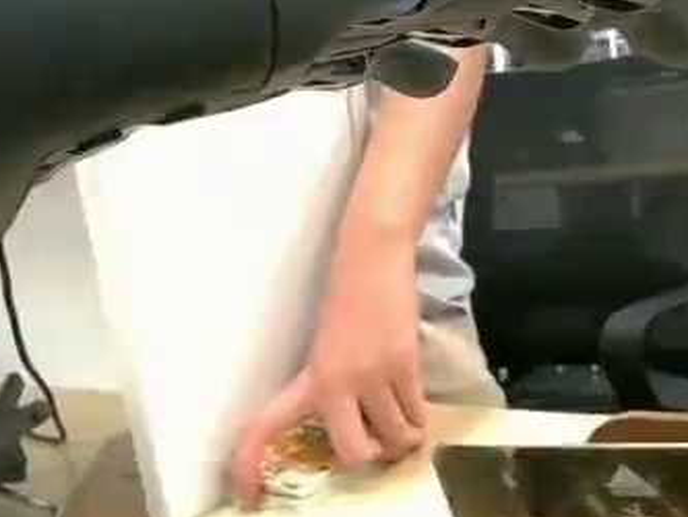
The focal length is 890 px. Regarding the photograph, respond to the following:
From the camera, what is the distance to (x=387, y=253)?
53.8 cm

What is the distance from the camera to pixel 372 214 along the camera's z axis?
549mm

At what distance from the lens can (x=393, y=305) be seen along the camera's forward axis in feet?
1.707

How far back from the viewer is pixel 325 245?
0.576m

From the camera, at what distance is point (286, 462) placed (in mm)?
501
